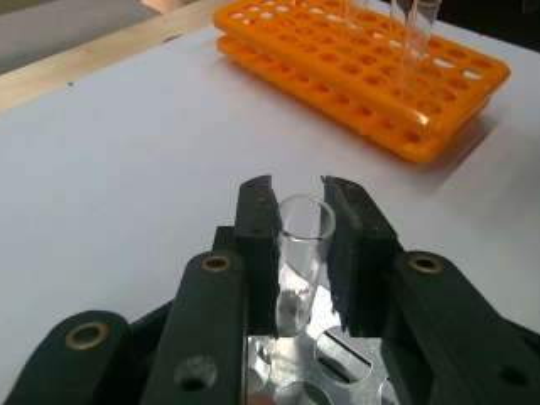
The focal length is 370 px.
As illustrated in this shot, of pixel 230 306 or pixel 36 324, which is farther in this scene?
pixel 36 324

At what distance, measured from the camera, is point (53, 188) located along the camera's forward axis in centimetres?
25.7

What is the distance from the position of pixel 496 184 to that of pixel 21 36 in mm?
2225

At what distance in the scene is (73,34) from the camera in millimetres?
1826

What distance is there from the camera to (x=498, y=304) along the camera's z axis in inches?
8.42

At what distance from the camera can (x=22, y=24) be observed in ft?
6.163

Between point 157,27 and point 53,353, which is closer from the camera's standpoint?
point 53,353

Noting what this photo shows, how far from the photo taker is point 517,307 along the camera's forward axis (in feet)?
0.700

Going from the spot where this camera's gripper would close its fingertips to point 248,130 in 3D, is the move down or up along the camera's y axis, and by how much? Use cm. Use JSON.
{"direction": "up", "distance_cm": 6.2}

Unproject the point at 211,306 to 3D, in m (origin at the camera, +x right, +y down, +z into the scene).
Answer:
(-0.010, 0.017, 0.062)

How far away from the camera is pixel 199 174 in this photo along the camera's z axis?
10.75 inches

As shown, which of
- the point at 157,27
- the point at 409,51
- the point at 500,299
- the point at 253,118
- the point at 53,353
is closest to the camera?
the point at 53,353

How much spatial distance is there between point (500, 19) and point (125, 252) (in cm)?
97.9

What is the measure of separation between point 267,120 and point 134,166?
11.8cm

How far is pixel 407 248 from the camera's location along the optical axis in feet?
0.780

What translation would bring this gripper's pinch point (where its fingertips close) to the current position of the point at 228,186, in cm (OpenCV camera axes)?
(-3.7, -1.4, 15.5)

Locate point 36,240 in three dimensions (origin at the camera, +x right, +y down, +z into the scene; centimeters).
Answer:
(-14.9, 2.4, 22.8)

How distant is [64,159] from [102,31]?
1.927 m

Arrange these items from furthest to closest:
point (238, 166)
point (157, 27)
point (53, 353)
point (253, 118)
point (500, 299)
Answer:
point (157, 27) → point (253, 118) → point (238, 166) → point (500, 299) → point (53, 353)

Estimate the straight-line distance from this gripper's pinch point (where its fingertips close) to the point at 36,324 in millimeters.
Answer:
169

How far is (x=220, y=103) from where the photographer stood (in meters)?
0.333

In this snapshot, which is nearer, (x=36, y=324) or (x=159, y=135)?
(x=36, y=324)

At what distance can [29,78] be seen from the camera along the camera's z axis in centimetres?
38.2

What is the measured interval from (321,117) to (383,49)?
0.077 meters

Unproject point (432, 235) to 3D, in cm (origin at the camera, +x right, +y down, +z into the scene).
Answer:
(10.8, 2.2, 24.5)

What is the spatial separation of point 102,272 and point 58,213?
61 mm

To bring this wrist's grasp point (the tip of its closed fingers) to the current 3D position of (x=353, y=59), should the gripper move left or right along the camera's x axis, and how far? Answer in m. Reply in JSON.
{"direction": "right", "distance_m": 0.060}
